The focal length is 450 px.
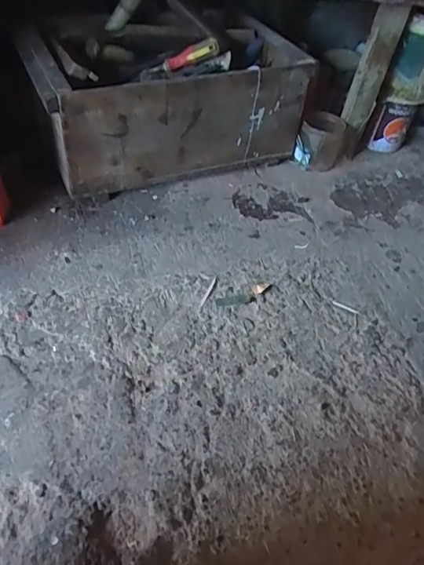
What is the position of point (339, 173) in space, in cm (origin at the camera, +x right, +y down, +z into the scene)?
(29.3, -25.0, 103.7)

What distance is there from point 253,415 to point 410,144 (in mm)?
875

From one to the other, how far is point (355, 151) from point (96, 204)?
0.65 metres

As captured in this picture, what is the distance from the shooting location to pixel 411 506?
555mm

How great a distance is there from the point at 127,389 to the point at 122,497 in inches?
5.58

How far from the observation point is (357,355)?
0.70 metres

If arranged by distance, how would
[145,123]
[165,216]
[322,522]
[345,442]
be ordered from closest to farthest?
[322,522], [345,442], [145,123], [165,216]

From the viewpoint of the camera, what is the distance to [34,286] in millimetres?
720

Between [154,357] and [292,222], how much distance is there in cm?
40.7

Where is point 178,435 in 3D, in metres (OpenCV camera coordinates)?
(-0.044, 0.199, 0.590)

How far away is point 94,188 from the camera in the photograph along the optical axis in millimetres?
838

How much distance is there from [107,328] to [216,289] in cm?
19.1

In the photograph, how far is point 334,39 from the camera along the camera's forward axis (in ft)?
3.94

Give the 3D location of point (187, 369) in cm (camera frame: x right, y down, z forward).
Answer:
(-3.6, 12.7, 66.1)

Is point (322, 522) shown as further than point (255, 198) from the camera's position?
No

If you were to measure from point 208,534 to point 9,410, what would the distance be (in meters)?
0.29

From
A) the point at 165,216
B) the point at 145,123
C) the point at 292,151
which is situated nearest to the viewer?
the point at 145,123

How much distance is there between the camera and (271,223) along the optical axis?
2.947ft

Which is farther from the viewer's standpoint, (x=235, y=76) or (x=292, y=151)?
(x=292, y=151)

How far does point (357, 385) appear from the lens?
2.185 ft

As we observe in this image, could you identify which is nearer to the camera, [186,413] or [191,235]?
[186,413]

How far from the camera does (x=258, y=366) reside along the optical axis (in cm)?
67.9

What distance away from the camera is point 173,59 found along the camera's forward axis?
0.86 meters
